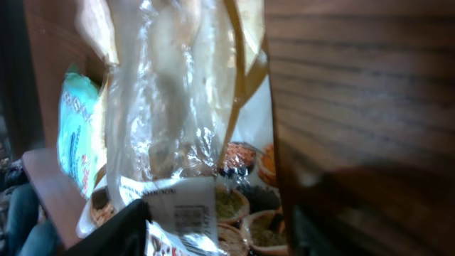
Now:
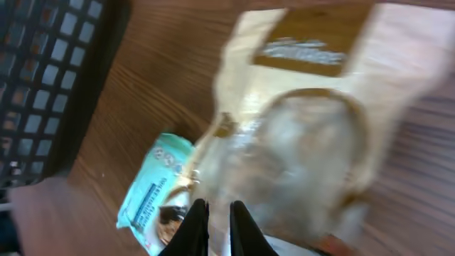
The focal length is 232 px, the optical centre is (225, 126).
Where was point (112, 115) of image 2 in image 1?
[45, 72]
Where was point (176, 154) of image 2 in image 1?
[81, 96]
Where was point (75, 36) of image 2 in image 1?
out of view
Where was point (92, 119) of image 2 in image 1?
[36, 83]
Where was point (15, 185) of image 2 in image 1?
out of view
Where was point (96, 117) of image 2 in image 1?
[37, 80]
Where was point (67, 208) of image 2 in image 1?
[53, 173]
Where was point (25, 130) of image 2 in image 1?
out of view
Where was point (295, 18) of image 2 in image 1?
out of view
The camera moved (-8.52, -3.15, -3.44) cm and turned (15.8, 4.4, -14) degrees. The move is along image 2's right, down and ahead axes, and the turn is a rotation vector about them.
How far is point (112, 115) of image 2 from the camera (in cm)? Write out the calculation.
Same point in image 1: (45, 72)
Lens distortion: small
Corrected for the turn = (45, 72) rotated by (-15.8, -4.4, 14) degrees = (37, 91)
Shift in x = 37 − 112 = -75 px
Pixels from centre = 37 − 225 = -188 px
Depth = (focal length × move right − pixels from centre × move ahead) ÷ shift = (232 × (-8.52) − (-188) × (-3.44)) ÷ (-75) = (-1976.64 − 646.72) ÷ (-75) = -2623.36 ÷ (-75) = 35.0 cm
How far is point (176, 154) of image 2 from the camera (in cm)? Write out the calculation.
Same point in image 1: (81, 96)
Lens distortion: small
Corrected for the turn = (81, 96) rotated by (-15.8, -4.4, 14) degrees = (62, 122)
Shift in x = 62 − 176 = -114 px
Pixels from centre = 62 − 225 = -163 px
Depth = (focal length × move right − pixels from centre × move ahead) ÷ shift = (232 × (-8.52) − (-163) × (-3.44)) ÷ (-114) = (-1976.64 − 560.72) ÷ (-114) = -2537.36 ÷ (-114) = 22.3 cm
